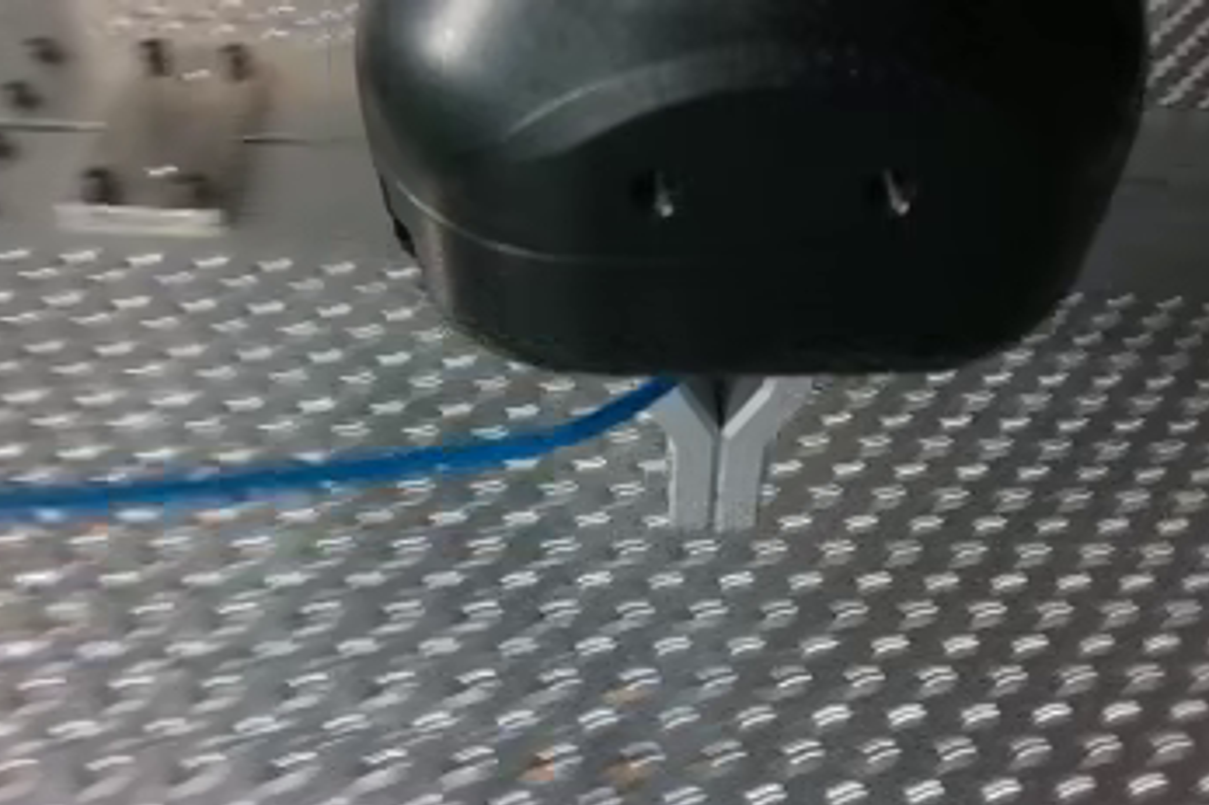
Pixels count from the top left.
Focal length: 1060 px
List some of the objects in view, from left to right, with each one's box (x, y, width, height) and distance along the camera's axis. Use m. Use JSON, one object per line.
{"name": "black bolt", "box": [0, 80, 42, 32], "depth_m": 0.386}
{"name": "black bolt", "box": [24, 38, 42, 28], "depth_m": 0.405}
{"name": "metal bracket", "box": [59, 38, 209, 199], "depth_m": 0.369}
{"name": "black bolt", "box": [80, 167, 42, 39], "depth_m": 0.353}
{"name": "black bolt", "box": [139, 38, 32, 39], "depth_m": 0.402}
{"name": "black bolt", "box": [178, 174, 38, 35], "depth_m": 0.359}
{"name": "black bolt", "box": [220, 42, 34, 38], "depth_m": 0.410}

